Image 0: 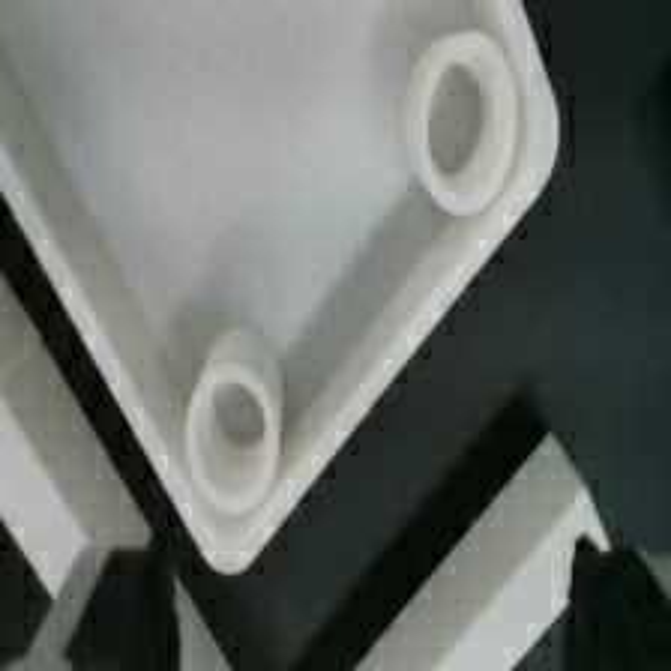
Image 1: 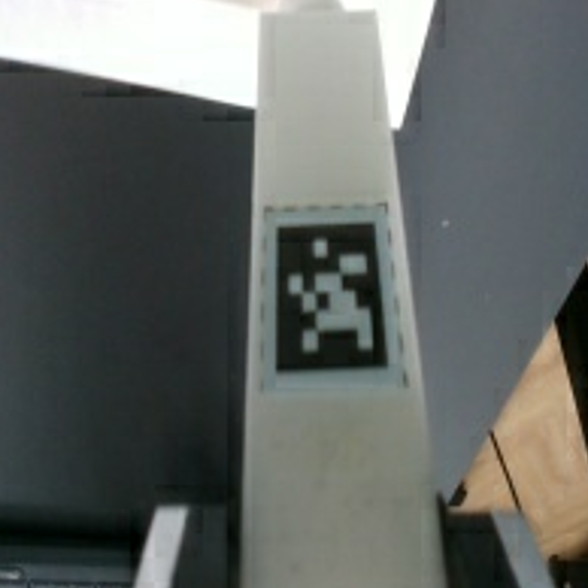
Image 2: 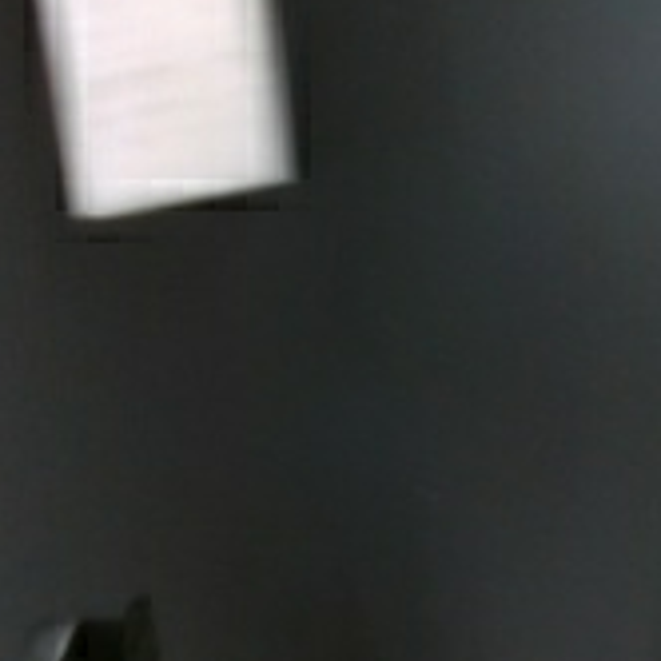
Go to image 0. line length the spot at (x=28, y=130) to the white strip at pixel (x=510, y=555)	20 centimetres.
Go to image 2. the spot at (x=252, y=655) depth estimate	15 centimetres.
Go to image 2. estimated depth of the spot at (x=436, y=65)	14 centimetres.
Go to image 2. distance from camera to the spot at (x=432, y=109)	14 centimetres.
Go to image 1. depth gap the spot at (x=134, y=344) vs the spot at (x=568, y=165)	6 centimetres.
